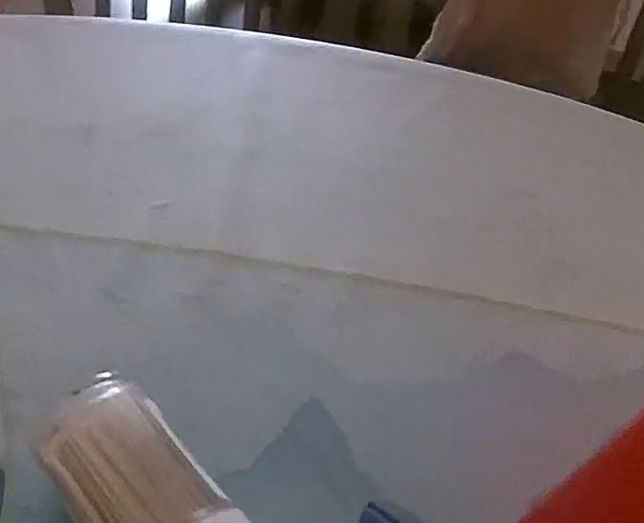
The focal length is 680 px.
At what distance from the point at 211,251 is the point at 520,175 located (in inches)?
6.71

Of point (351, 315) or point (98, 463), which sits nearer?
point (98, 463)

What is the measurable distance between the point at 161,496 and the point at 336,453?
7.9cm

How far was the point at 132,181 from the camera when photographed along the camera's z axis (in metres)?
0.307

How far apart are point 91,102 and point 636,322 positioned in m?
0.291

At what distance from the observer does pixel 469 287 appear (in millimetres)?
296

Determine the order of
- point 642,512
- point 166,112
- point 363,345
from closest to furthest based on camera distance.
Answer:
point 642,512, point 363,345, point 166,112

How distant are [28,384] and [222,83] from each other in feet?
0.660

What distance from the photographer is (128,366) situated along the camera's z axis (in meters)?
0.245

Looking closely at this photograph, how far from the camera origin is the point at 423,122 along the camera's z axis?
367 millimetres

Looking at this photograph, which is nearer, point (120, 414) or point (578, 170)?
point (120, 414)

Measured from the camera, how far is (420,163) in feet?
1.126

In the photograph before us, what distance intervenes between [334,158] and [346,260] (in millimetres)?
66

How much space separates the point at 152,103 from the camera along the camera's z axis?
0.346 metres

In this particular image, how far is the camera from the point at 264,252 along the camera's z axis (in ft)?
0.953

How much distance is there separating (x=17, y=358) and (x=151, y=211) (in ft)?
0.299

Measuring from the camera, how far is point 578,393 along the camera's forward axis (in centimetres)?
27.0

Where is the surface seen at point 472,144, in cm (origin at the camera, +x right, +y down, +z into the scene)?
(8.2, -6.3, 36.2)

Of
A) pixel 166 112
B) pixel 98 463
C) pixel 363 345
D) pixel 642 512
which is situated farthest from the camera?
pixel 166 112

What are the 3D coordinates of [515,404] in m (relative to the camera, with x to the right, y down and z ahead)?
(0.078, 0.054, 0.261)

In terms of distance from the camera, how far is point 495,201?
335mm

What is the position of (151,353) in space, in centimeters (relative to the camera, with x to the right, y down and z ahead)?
(-6.3, 3.4, 25.0)

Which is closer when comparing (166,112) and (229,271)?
(229,271)
